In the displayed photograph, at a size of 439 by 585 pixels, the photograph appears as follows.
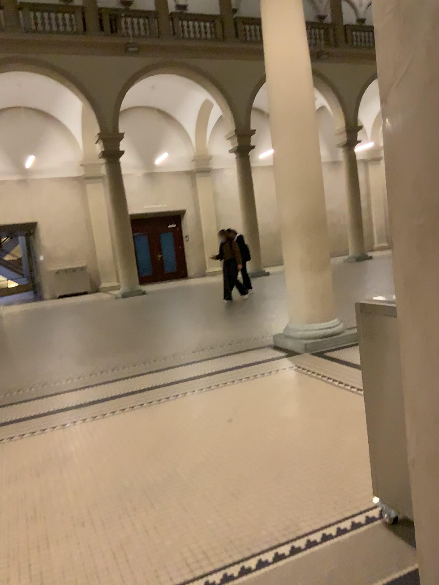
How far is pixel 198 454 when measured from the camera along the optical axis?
3.13 m

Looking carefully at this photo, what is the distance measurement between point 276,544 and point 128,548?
0.68 meters

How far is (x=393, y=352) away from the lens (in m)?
1.47

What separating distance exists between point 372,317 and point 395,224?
1.90 feet

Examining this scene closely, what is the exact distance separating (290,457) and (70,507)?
50.7 inches

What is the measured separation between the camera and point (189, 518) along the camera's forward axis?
240cm

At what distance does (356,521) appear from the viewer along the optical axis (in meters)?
2.20

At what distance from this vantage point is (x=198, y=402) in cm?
417

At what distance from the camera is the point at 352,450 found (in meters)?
2.94

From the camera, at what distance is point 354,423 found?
3336mm

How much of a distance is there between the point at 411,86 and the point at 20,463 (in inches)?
129

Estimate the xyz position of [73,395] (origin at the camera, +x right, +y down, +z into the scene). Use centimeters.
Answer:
(-139, 105, 467)

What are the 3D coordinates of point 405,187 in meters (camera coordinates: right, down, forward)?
(0.49, -0.26, 1.27)

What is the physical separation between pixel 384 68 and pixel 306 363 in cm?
391

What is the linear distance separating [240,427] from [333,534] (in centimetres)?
143

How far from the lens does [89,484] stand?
289 cm

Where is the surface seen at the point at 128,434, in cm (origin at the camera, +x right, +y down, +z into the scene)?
(-67, 110, 362)

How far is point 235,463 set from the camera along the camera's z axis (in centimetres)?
295
